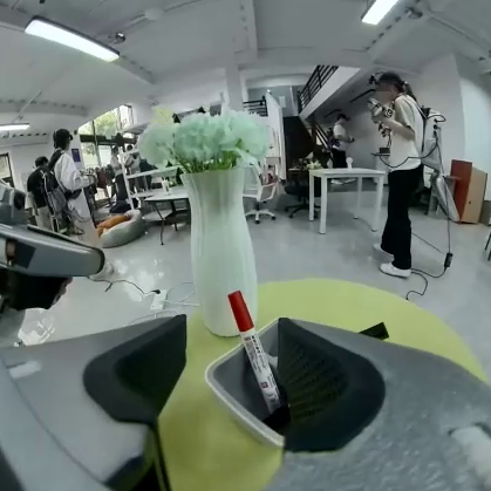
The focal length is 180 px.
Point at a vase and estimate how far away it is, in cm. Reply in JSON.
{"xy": [224, 268], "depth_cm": 21.5}
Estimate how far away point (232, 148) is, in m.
0.149
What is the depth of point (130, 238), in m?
2.505
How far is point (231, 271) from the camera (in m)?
0.218
